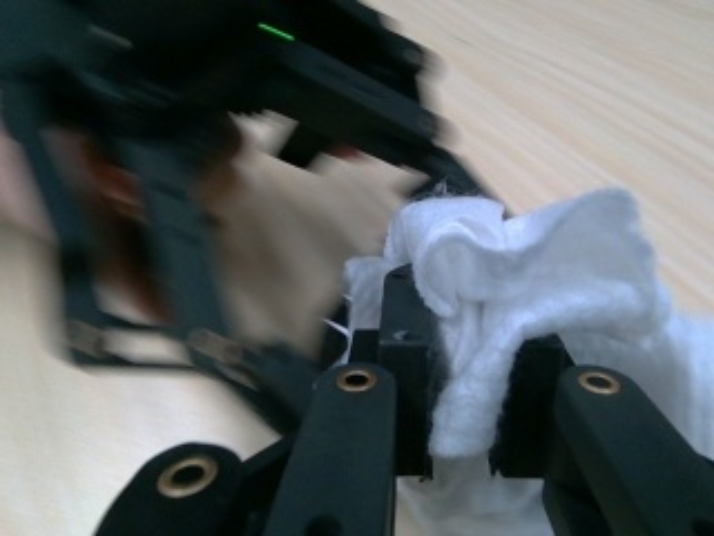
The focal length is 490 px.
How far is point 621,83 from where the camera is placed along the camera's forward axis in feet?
0.823

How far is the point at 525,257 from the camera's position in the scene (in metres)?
0.080

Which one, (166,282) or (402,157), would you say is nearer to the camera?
(166,282)

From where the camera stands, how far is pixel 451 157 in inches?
5.59

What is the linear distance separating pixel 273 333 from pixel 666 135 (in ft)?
0.668

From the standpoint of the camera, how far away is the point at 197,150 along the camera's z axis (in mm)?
116

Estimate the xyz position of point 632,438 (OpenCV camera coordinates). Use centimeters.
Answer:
(3.3, 2.0, 5.4)

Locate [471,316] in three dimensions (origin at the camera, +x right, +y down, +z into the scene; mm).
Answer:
(20, 8, 82)

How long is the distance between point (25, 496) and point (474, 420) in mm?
135

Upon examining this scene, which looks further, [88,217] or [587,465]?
[88,217]

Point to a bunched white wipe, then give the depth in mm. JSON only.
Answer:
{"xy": [554, 269], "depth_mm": 81}

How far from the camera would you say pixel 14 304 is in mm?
188

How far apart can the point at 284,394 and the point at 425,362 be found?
43 mm

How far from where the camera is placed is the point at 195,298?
99mm

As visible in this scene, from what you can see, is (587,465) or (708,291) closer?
(587,465)

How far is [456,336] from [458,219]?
2.0 centimetres

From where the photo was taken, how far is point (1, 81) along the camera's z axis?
98 millimetres

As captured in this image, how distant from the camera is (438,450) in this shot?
0.249 feet
